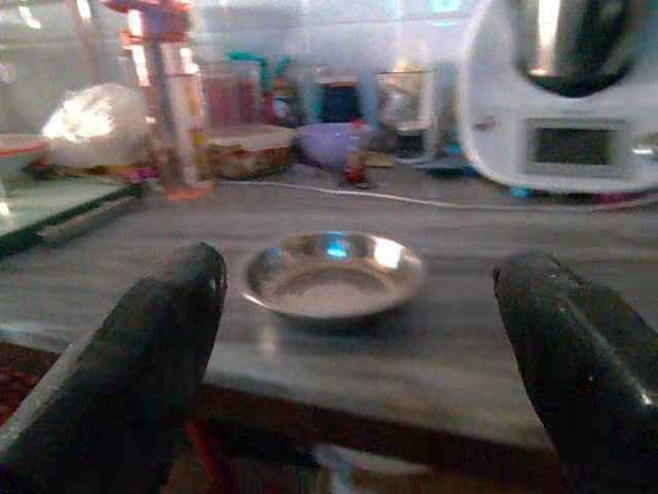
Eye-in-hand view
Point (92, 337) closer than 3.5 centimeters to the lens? No.
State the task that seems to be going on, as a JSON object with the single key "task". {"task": "pick up the shallow metal dish from the counter"}
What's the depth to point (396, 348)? About 27.6 centimeters.
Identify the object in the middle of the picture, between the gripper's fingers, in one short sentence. It is a shallow, shiny metal dish.
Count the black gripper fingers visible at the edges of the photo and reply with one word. Two
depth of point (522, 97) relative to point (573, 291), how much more About 48.5 centimeters.
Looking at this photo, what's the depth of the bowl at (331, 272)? About 36.6 centimeters.
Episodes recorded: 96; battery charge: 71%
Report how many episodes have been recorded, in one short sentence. 96 episodes have been recorded.
